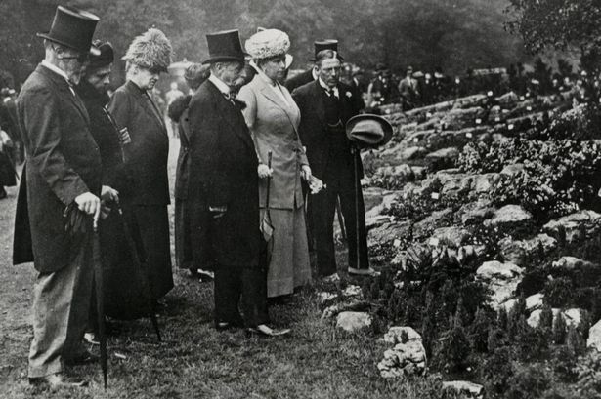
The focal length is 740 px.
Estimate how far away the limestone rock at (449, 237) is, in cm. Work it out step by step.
Endpoints: (431, 235), (467, 237)
Actual size ~ 36.4 cm
Size in the image = sqrt((467 - 431)**2 + (237 - 235)**2) = 36 px
Depth = focal length * actual size / size in the image = 740 * 36.4 / 36 = 748.2 cm
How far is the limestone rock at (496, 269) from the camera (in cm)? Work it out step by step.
Endpoints: (476, 270), (522, 270)
Actual size ~ 37.8 cm
Size in the image = 522 - 476 = 46 px
Depth = focal length * actual size / size in the image = 740 * 37.8 / 46 = 608.1 cm
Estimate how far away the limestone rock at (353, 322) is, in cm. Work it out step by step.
Endpoints: (336, 321), (371, 323)
Actual size ~ 26.6 cm
Size in the image = sqrt((371 - 336)**2 + (323 - 321)**2) = 35 px
Depth = focal length * actual size / size in the image = 740 * 26.6 / 35 = 562.4 cm
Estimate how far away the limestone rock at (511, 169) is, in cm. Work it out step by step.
Endpoints: (500, 172), (523, 168)
Actual size ~ 30.0 cm
Size in the image = sqrt((523 - 500)**2 + (172 - 168)**2) = 23 px
Depth = focal length * actual size / size in the image = 740 * 30.0 / 23 = 965.2 cm
